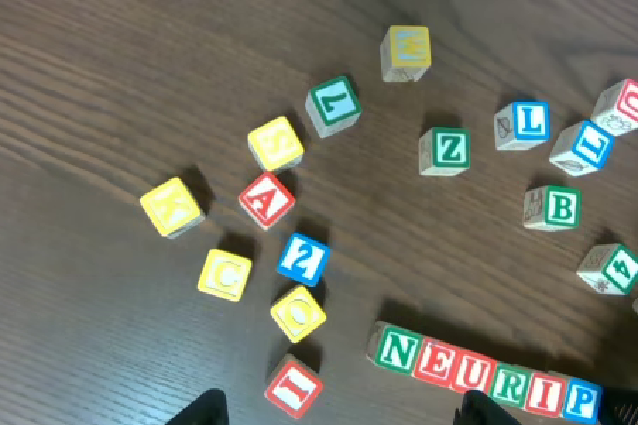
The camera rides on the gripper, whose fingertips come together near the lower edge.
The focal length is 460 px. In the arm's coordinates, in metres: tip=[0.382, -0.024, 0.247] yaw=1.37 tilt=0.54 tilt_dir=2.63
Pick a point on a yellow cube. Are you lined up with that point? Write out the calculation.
Yellow cube: at (297, 312)
Where the gripper would land: (277, 322)
Error right in the image ≈ 0.014 m
Error up in the image ≈ 0.007 m
Image right, in the arm's axes = (cos(yaw), sin(yaw)) = (cos(1.37), sin(1.37)) = (0.199, 0.980)
Image up, in the arm's axes = (-sin(yaw), cos(yaw)) = (-0.980, 0.199)
Move = error right × image right + error up × image up = 0.014 × (0.199, 0.980) + 0.007 × (-0.980, 0.199) = (-0.004, 0.015) m
Target = tip + move = (0.382, -0.024) + (-0.004, 0.015) = (0.378, -0.009) m
Length of the move = √((-0.004)² + 0.015²) = 0.016 m
Lined up (within 0.02 m)? 0.016 < 0.02, so yes
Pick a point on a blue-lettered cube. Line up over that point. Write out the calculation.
Blue-lettered cube: at (522, 126)
Where the gripper would land: (277, 322)
Error right in the image ≈ 0.184 m
Error up in the image ≈ 0.149 m
Image right, in the arm's axes = (cos(yaw), sin(yaw)) = (cos(1.37), sin(1.37)) = (0.199, 0.980)
Image up, in the arm's axes = (-sin(yaw), cos(yaw)) = (-0.980, 0.199)
Move = error right × image right + error up × image up = 0.184 × (0.199, 0.980) + 0.149 × (-0.980, 0.199) = (-0.109, 0.210) m
Target = tip + move = (0.382, -0.024) + (-0.109, 0.210) = (0.273, 0.186) m
Length of the move = √((-0.109)² + 0.210²) = 0.237 m
Lined up before the move (within 0.02 m)? 0.237 ≥ 0.02, so no
